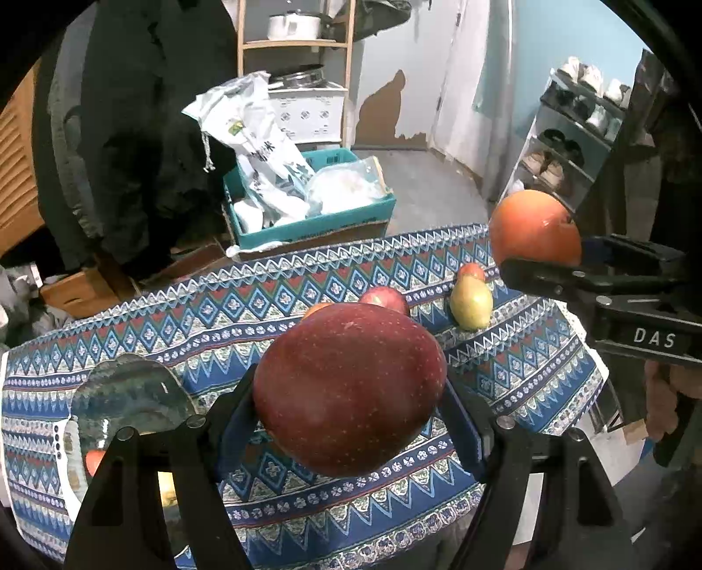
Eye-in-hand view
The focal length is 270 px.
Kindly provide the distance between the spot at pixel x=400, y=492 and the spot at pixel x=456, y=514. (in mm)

68

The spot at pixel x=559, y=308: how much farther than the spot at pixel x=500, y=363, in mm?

53

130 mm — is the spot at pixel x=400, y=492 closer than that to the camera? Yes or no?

no

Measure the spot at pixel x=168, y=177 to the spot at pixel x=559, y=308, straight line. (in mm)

835

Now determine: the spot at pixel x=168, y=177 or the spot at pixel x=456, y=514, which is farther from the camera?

spot at pixel x=168, y=177

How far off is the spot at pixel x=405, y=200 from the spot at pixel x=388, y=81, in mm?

807

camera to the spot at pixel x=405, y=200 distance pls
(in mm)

1225

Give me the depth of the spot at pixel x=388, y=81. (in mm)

1206

